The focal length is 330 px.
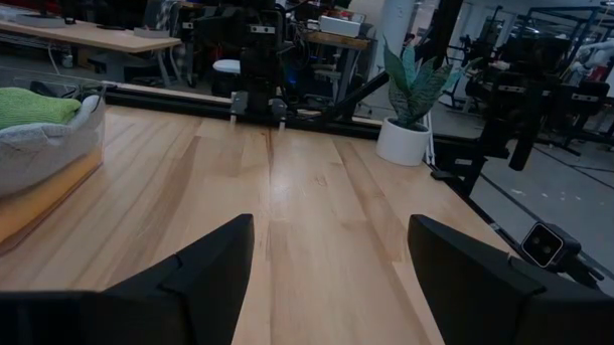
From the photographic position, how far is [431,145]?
67.7 centimetres

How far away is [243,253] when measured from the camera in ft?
0.296

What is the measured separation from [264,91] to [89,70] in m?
2.677

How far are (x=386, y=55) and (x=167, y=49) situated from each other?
8.650 feet

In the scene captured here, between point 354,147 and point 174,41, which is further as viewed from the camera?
point 174,41

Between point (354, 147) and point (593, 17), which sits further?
point (593, 17)

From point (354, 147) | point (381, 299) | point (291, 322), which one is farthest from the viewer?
point (354, 147)

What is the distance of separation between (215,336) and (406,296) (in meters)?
0.296

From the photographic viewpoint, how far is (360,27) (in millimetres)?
2592

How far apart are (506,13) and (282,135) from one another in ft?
16.638

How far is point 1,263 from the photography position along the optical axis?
0.884 ft

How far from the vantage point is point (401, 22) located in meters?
4.163

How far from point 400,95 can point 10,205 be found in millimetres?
596

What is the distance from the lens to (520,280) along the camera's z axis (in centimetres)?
6.2

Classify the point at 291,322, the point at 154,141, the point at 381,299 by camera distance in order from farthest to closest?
the point at 154,141 → the point at 381,299 → the point at 291,322

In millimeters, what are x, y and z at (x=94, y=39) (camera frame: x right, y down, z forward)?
(-1317, -823, 2009)

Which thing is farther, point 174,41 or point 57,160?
point 174,41

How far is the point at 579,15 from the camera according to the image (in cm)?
404.6

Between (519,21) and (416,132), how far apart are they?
4.948 metres

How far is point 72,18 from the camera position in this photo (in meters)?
2.503

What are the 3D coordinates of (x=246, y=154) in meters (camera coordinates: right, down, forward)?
(-0.102, -0.030, 0.549)

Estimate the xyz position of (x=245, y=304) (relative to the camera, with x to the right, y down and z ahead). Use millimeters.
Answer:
(-54, 114, 281)

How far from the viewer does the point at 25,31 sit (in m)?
1.964
